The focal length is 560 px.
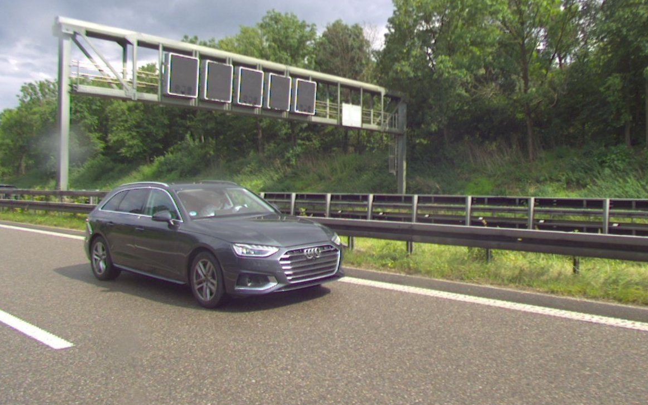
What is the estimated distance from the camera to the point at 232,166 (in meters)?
60.6

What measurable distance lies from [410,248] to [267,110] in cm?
2169

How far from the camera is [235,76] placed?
92.7 ft

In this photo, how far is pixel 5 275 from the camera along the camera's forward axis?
9421mm

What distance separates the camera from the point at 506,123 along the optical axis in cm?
3953

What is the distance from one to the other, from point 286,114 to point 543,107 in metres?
18.9

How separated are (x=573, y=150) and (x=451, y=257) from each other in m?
31.8

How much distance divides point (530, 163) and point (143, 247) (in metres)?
33.9

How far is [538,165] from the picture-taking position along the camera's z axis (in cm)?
3641

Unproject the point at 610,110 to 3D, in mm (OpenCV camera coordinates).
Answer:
(18007, -5618, 33477)

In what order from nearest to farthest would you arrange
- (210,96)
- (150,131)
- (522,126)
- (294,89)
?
1. (210,96)
2. (294,89)
3. (522,126)
4. (150,131)

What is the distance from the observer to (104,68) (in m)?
24.1

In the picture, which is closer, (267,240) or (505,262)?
(267,240)

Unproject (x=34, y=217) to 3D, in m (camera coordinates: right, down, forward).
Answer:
(-10.82, 0.53, 21.95)

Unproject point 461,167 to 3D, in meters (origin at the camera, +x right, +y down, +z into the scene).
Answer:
(9.94, -2.43, 39.61)

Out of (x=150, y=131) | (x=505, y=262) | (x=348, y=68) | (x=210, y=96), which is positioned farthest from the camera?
(x=150, y=131)

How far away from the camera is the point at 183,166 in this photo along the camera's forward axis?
6744cm

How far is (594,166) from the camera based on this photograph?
32.7 m

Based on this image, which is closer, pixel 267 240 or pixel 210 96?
pixel 267 240

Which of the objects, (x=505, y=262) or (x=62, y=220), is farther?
(x=62, y=220)

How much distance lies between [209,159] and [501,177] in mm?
38610

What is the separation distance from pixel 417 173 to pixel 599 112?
13589mm

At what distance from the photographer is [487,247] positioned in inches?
316
